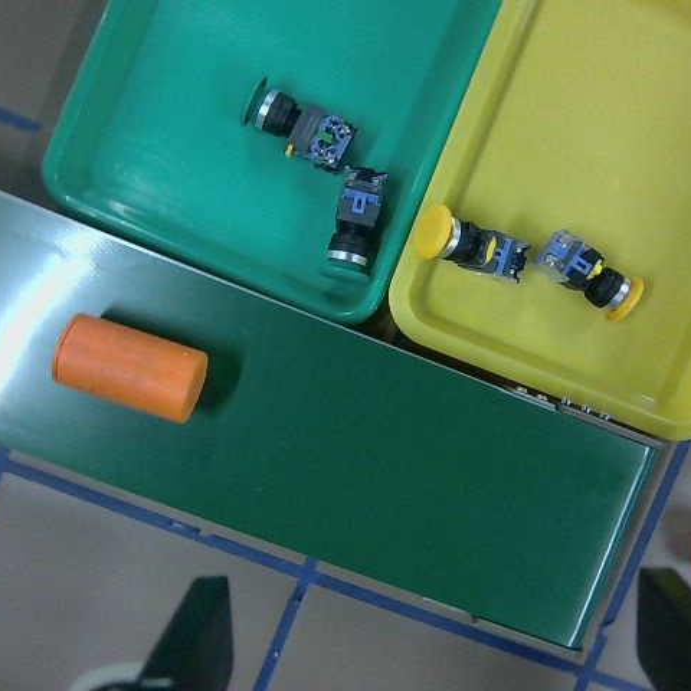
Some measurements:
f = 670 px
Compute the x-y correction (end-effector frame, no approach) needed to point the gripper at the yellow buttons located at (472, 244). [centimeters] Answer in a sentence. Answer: The alignment correction needed for the yellow buttons located at (472, 244) in the gripper frame is 5.1 cm right and 9.4 cm up.
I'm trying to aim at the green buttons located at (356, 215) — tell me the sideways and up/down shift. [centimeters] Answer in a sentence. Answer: Pointing the fingers straight at the green buttons located at (356, 215) calls for a shift of 2.9 cm left and 11.4 cm up.
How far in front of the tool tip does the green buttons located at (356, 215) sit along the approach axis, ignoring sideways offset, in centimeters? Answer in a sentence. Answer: Along the gripper's pointing direction, the green buttons located at (356, 215) lie ahead of the fingertips by 31.6 cm.
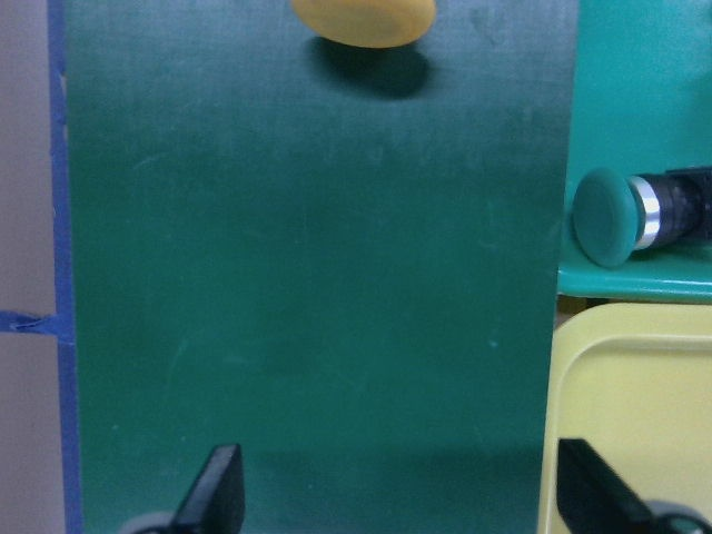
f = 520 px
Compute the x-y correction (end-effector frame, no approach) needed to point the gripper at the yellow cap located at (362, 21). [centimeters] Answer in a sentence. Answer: The alignment correction needed for the yellow cap located at (362, 21) in the gripper frame is 1.1 cm left and 12.3 cm up.
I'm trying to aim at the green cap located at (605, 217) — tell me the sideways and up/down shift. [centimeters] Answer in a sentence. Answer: Pointing the fingers straight at the green cap located at (605, 217) calls for a shift of 8.3 cm right and 7.2 cm up.
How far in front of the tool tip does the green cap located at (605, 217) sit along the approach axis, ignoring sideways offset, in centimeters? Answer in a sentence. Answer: Along the gripper's pointing direction, the green cap located at (605, 217) lies ahead of the fingertips by 4.6 cm.
